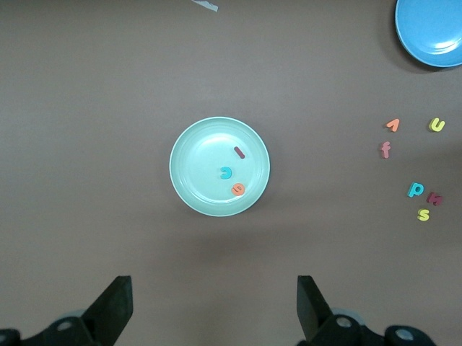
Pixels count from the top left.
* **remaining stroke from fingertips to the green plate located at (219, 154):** 41 cm
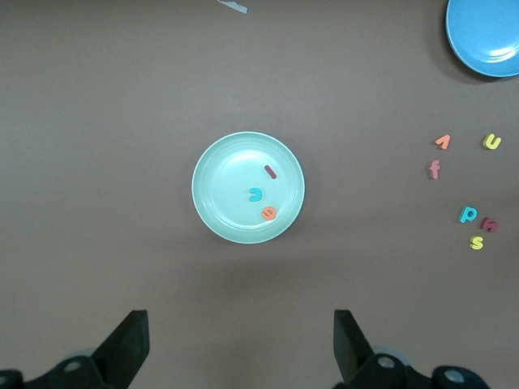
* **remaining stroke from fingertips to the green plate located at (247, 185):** 41 cm
